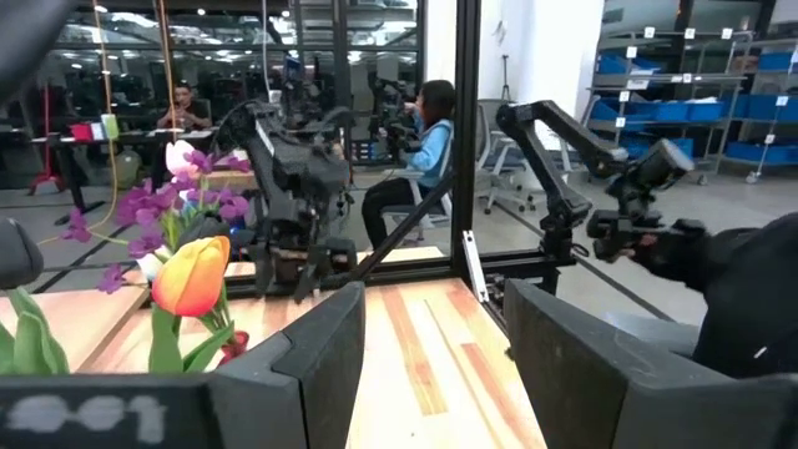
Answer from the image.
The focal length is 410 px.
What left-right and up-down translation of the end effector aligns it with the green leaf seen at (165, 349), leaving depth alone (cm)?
Left 15.1 centimetres, down 9.4 centimetres
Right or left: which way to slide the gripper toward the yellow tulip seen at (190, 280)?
Left
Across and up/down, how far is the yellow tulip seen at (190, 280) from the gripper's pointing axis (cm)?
Left 12.1 centimetres, down 4.2 centimetres
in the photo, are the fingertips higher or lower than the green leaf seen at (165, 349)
Higher
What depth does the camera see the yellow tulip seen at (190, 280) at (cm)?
About 21.0 centimetres
